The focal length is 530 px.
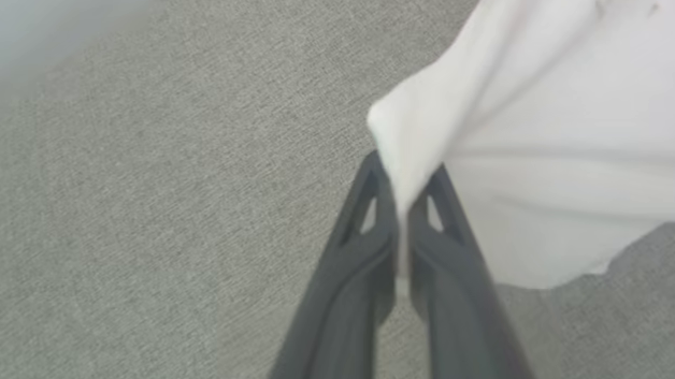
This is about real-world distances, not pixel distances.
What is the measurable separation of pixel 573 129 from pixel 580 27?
0.94 inches

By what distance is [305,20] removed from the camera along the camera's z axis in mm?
266

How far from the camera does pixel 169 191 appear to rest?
260mm

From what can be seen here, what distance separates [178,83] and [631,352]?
241 mm

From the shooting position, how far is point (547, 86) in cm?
11.3

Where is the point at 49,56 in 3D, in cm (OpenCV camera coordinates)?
(-26.1, -12.3, 50.4)

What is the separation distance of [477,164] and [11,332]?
0.804 ft

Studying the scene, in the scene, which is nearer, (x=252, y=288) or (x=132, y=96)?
(x=252, y=288)

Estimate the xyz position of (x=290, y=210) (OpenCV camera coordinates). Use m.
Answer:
(-0.020, 0.009, 0.234)

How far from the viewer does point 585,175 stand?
116 millimetres

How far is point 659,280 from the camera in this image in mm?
179

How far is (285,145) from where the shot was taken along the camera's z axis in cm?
24.6

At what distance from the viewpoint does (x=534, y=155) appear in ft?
0.37

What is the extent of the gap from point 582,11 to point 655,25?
21mm

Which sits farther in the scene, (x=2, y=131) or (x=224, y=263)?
(x=2, y=131)

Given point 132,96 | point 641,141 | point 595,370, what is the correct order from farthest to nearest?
point 132,96
point 595,370
point 641,141

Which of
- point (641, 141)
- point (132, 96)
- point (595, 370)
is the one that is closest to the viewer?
point (641, 141)

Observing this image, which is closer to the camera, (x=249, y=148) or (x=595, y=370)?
(x=595, y=370)

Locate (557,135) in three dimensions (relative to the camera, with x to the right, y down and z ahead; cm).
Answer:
(4.9, -1.2, 11.2)

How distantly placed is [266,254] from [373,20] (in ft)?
0.40

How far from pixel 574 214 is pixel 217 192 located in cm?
16.9

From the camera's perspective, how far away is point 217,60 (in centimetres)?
27.7

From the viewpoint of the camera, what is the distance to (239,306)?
0.23m
